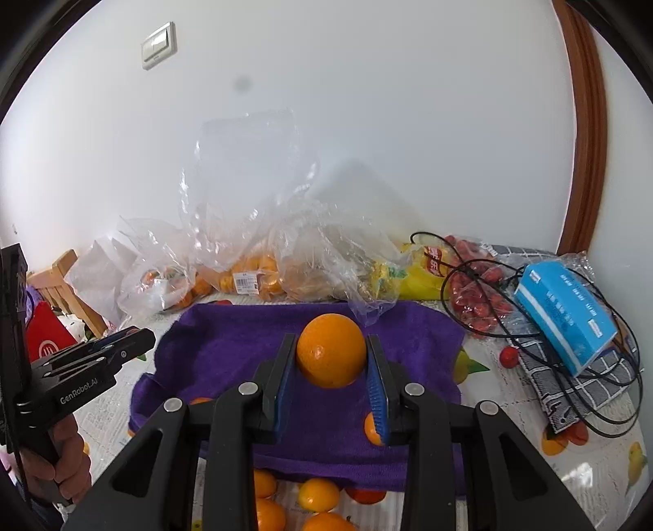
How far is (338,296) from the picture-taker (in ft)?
1.176

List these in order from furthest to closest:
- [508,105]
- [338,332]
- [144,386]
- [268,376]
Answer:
[508,105]
[144,386]
[338,332]
[268,376]

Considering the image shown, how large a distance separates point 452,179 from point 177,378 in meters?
0.522

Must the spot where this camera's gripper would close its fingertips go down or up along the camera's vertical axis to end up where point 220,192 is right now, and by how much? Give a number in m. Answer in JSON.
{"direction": "up", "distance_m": 0.129}

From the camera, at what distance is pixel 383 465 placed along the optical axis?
154 millimetres

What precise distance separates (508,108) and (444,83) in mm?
125

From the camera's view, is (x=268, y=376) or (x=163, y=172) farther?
(x=163, y=172)

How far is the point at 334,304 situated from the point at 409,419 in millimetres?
260

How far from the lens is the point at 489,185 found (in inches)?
14.38

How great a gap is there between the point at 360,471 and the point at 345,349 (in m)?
0.134

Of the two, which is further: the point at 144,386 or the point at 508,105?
the point at 508,105

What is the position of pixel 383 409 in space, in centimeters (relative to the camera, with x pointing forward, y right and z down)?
(7.0, 1.6, 4.2)

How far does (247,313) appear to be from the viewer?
0.342 metres

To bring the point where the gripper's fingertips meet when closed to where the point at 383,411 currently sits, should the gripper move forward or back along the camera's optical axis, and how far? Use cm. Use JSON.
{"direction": "back", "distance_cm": 6.0}

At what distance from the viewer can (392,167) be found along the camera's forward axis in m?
0.378

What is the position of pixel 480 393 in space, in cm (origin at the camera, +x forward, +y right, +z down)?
(21.9, 16.3, 12.6)

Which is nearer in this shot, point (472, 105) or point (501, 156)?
point (472, 105)

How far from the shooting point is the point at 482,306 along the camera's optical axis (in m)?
0.287

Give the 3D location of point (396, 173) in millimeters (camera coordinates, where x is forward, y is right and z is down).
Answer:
(383, 108, -173)

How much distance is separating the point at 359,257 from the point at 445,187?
203 millimetres

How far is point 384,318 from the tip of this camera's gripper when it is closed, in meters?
0.190

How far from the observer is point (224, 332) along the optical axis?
34.5 cm

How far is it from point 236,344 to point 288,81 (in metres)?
0.412

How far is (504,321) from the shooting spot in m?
0.265

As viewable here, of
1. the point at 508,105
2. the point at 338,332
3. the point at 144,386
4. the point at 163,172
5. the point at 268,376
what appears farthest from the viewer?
the point at 163,172

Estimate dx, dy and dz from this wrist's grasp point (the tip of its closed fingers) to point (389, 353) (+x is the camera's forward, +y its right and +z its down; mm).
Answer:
(154, 68, 54)

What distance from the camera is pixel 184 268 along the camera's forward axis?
1.009ft
